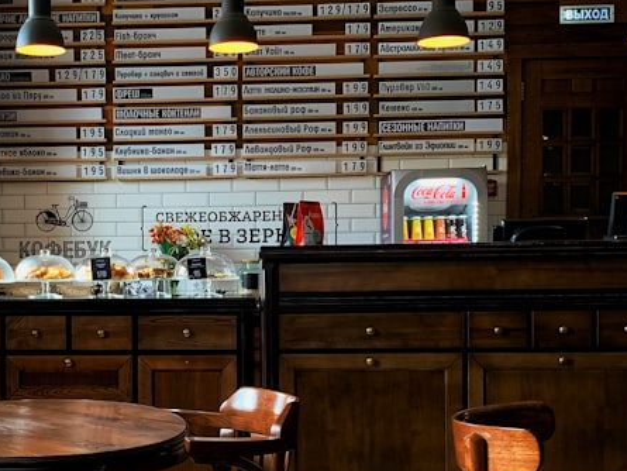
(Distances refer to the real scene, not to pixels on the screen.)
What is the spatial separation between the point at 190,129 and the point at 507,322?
10.9 ft

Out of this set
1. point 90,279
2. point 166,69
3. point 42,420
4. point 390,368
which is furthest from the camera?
point 166,69

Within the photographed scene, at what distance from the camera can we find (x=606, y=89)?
288 inches

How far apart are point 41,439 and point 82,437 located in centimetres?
8

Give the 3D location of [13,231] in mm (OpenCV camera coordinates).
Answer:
(-2069, -32, 7106)

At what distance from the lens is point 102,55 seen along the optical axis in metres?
7.10

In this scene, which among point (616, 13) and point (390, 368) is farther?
point (616, 13)

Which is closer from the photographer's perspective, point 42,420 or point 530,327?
point 42,420

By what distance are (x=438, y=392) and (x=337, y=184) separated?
299 cm

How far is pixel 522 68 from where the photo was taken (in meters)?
7.27

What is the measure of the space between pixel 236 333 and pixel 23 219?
125 inches

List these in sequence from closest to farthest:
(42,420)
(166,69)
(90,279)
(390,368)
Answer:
(42,420), (390,368), (90,279), (166,69)

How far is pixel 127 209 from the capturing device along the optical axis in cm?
715

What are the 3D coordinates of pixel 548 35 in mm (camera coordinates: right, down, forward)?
(1510, -1283, 7283)

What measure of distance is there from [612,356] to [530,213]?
281cm

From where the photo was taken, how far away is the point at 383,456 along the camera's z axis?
4432 mm

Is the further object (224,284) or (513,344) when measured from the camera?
(224,284)

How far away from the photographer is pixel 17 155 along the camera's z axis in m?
7.02

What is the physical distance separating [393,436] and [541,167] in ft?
10.9

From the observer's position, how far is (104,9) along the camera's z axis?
714cm

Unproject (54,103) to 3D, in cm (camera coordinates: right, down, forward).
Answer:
(-176, -89, 707)

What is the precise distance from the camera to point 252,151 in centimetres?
715

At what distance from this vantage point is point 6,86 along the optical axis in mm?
7042
